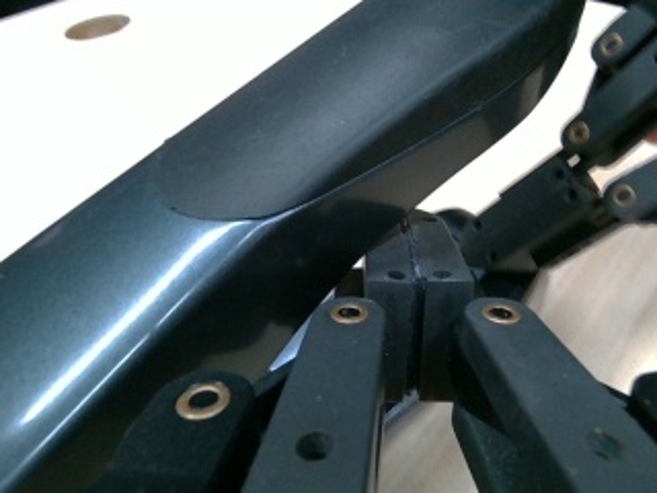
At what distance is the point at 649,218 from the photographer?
3.81 inches

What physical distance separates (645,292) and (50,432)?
177mm

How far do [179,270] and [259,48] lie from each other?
266mm

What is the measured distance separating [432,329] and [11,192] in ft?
0.761

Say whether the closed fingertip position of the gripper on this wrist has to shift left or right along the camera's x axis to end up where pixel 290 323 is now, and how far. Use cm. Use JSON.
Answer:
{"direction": "left", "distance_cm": 2.7}

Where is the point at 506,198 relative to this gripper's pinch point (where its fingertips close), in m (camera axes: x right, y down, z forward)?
(0.030, -0.016, 0.011)

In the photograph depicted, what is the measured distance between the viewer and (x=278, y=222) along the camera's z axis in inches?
3.46

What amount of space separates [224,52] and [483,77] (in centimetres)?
26.6

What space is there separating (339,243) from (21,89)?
31.2cm

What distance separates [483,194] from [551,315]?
65mm

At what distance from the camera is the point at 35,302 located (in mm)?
90

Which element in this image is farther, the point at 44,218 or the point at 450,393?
the point at 44,218

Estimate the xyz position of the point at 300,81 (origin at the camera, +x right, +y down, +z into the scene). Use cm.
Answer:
(-0.6, -3.6, 9.8)

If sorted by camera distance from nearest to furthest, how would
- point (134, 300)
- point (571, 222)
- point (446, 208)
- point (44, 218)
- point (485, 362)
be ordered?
point (485, 362) < point (134, 300) < point (571, 222) < point (446, 208) < point (44, 218)

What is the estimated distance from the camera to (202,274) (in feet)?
0.283

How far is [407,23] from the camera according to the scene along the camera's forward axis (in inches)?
3.70

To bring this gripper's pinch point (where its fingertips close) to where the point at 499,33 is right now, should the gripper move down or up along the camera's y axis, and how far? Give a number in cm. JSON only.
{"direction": "up", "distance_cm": 4.5}

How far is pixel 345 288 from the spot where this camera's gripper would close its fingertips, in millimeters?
24

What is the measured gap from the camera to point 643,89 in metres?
0.095

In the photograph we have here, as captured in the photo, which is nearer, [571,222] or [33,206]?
[571,222]

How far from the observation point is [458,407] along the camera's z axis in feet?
0.264

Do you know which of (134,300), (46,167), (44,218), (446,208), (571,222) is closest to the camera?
(134,300)

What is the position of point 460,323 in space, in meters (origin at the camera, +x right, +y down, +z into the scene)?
(0.023, 0.014, 0.077)

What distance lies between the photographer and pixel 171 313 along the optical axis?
85 mm

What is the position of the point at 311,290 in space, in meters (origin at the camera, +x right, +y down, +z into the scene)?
(-0.003, 0.009, 0.087)

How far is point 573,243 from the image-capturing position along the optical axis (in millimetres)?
115

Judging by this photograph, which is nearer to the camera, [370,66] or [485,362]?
[485,362]
